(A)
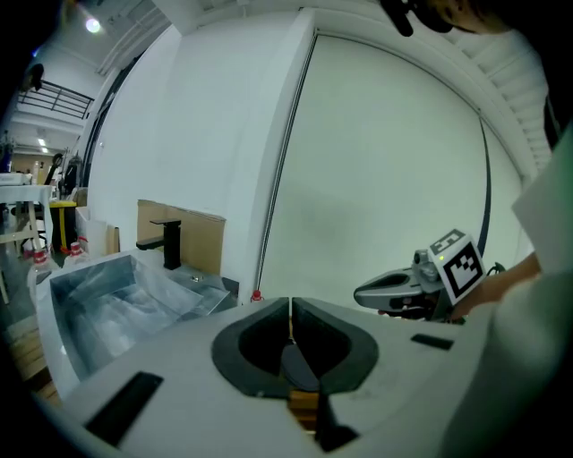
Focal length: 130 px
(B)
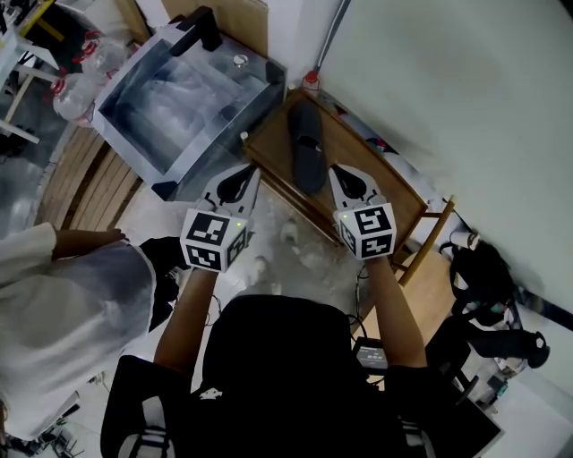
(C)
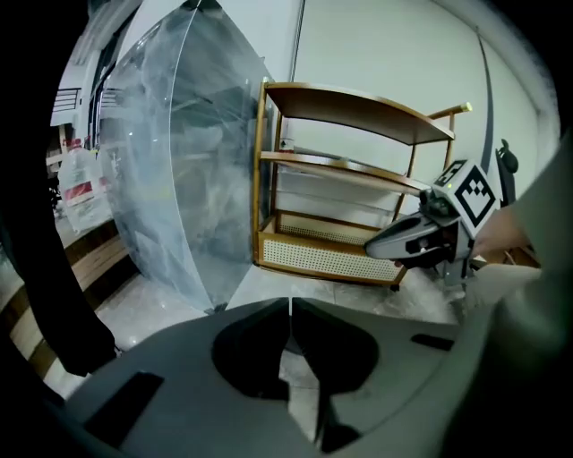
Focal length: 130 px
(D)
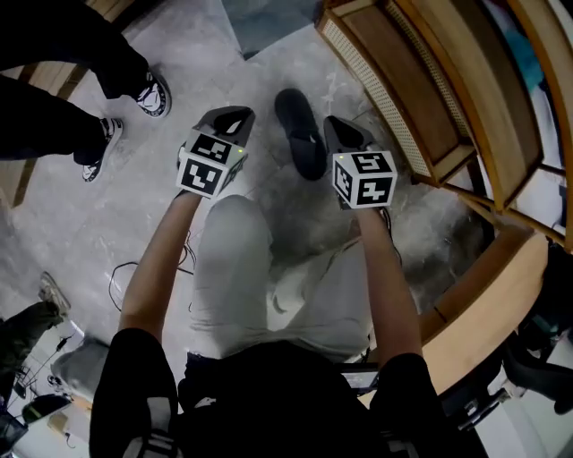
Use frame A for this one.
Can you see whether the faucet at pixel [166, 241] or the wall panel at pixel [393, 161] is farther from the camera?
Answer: wall panel
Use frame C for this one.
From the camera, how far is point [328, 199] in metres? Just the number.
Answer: 0.669
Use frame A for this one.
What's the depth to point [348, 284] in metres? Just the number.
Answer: 0.608
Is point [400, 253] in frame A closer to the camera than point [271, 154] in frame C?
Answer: No.
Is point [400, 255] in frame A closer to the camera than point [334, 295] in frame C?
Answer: No.
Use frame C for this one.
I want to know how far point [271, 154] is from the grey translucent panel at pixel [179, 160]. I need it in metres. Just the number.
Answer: 0.250
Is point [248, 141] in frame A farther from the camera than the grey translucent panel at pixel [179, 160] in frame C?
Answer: Yes.
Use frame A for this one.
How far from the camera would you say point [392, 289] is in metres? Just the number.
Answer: 0.155
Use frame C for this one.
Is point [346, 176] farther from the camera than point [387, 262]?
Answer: No.
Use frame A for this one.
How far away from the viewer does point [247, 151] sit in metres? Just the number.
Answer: 0.417
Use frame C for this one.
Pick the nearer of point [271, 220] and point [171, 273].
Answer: point [171, 273]
